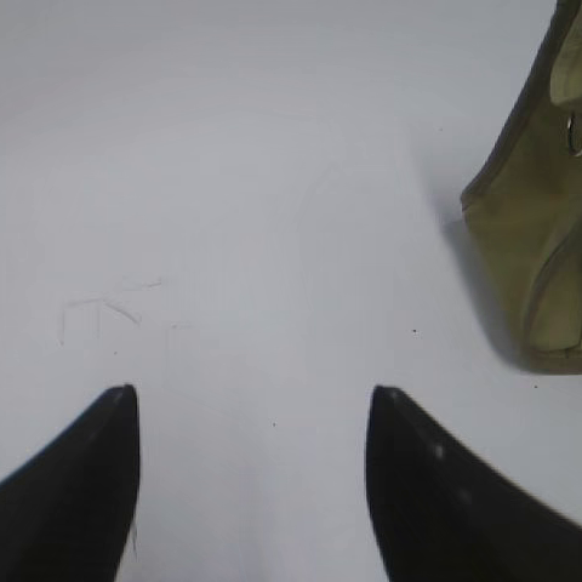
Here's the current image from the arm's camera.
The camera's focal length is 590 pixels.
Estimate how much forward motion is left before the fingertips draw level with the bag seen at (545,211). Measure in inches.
7.3
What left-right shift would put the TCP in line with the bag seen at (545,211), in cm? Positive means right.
14.5
